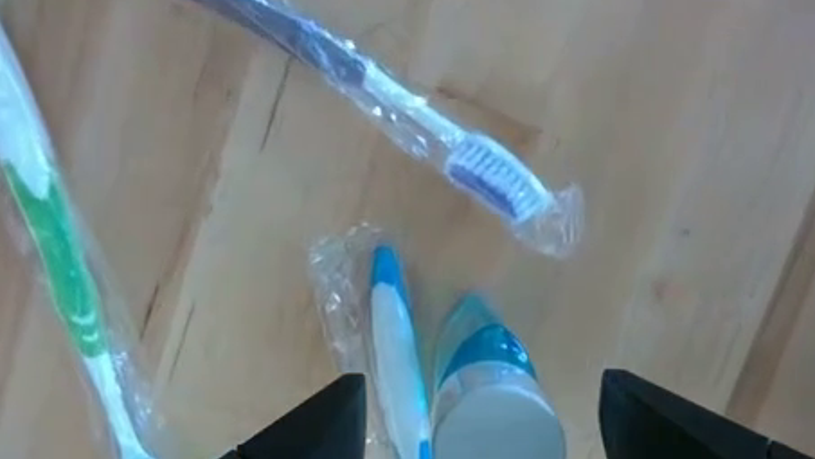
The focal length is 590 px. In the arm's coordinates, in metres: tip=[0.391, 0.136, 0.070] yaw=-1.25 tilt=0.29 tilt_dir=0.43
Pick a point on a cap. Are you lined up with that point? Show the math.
Cap: pixel (493, 441)
Where the gripper would land: (495, 403)
Offset right in the image ≈ -0.001 m
Offset up in the image ≈ -0.004 m
Image right, in the arm's axes = (cos(yaw), sin(yaw)) = (cos(-1.25), sin(-1.25)) = (0.315, -0.949)
Image up, in the arm's axes = (-sin(yaw), cos(yaw)) = (0.949, 0.315)
Move = offset right × image right + offset up × image up = -0.001 × (0.315, -0.949) + (-0.004) × (0.949, 0.315) = (-0.004, 0.000) m
Target = tip + move = (0.391, 0.136) + (-0.004, 0.000) = (0.387, 0.136) m
Distance to move = √((-0.004)² + 0.000²) = 0.004 m
Lined up (within 0.02 m)? 0.004 < 0.02, so yes
